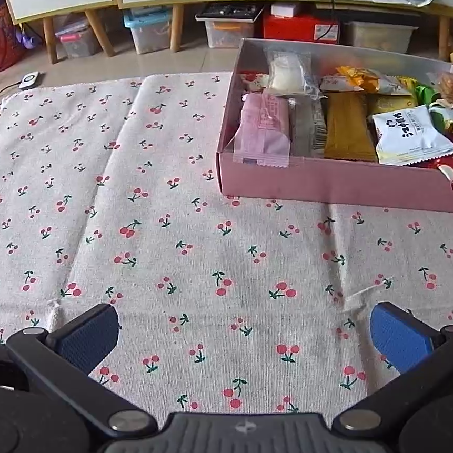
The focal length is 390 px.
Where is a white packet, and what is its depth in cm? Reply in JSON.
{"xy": [409, 138], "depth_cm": 28.8}
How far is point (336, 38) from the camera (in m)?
1.061
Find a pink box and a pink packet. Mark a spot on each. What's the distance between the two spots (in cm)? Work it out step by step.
Pink box: pixel (327, 181), depth ~ 28.9 cm
Pink packet: pixel (263, 143), depth ~ 27.4 cm
Difference across the image ~ 5.5 cm
Depth difference = 28.9 - 27.4 = 1.5 cm
Distance = sqrt(difference across the image**2 + depth difference**2) = sqrt(5.5**2 + 1.5**2) = 5.7 cm
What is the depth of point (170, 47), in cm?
115.8
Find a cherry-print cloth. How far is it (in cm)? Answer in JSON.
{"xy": [84, 198], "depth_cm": 31.9}
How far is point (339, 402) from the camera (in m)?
0.206
